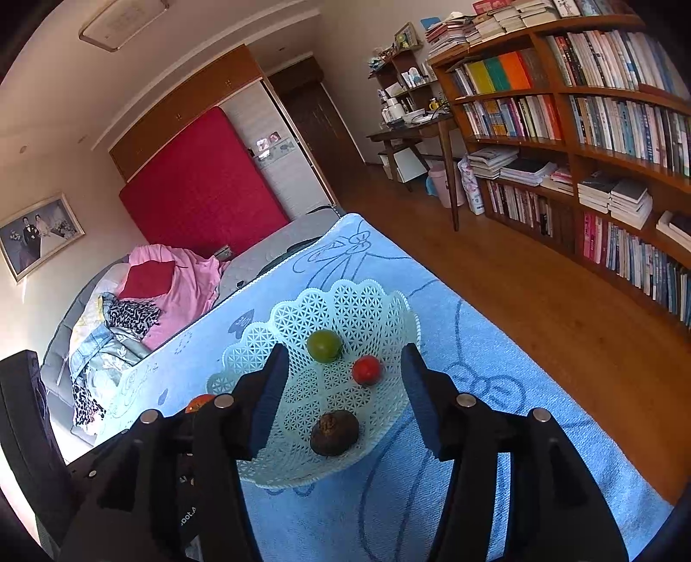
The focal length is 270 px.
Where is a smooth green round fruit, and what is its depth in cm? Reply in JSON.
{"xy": [324, 346], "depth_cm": 26.1}
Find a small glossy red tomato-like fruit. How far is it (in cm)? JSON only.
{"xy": [367, 370], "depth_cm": 21.5}
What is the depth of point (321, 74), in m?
3.816
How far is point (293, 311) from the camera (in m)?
0.307
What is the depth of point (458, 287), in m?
1.263
